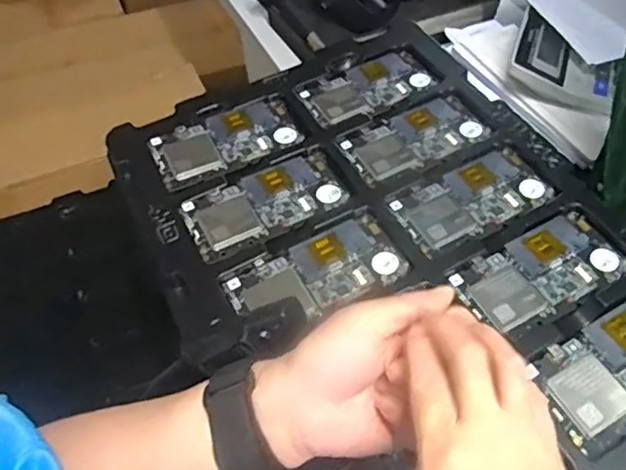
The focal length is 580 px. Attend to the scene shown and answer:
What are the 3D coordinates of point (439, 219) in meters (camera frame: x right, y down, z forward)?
(0.100, -0.012, 0.449)

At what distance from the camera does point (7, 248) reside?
2.919 feet

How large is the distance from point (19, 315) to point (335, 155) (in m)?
0.549

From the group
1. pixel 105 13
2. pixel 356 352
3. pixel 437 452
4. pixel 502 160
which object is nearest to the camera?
pixel 437 452

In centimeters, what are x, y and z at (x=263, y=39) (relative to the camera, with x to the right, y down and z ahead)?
(-6.2, -25.2, 75.4)

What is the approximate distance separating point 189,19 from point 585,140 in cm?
125.2

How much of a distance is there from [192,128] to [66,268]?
43.3 centimetres

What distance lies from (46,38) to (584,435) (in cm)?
157.2

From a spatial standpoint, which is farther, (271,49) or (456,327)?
(271,49)

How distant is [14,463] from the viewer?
0.295m

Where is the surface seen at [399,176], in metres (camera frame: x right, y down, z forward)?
(0.073, -0.049, 0.478)

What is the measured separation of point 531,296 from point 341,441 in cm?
18.7

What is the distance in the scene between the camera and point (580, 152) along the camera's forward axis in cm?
53.9

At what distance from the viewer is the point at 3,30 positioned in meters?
1.564

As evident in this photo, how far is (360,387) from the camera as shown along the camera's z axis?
291mm

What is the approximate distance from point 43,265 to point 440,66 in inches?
24.71

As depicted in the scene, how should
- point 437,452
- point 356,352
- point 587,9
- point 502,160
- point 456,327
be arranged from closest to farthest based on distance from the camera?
point 437,452 → point 456,327 → point 356,352 → point 502,160 → point 587,9

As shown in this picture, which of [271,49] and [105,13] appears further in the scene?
[105,13]

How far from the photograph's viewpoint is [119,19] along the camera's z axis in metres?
1.539

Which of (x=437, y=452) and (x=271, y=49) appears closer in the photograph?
(x=437, y=452)

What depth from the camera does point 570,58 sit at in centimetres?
55.3

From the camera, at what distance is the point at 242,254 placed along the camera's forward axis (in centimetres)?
44.7

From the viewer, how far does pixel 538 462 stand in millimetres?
232
